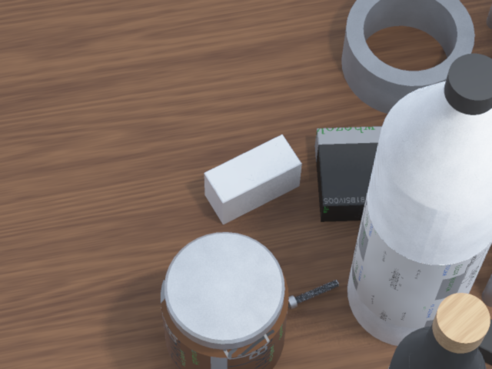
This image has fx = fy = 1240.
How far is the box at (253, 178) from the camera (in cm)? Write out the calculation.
Physical size ≈ 7.7 cm
Opposite edges: (209, 201), (297, 157)
Apparent size = √((297 - 209)² + (201 - 157)²) = 98 px
Depth = focal length · physical size / apparent size = 1240 · 7.7 / 98 = 97.4 cm
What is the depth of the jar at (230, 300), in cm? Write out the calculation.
Physical size ≈ 8.8 cm
Opposite edges: (161, 300), (288, 300)
Apparent size = 288 - 161 = 127 px
Depth = focal length · physical size / apparent size = 1240 · 8.8 / 127 = 85.9 cm
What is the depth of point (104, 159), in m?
1.002
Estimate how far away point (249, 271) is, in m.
0.849
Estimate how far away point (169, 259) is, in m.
0.963
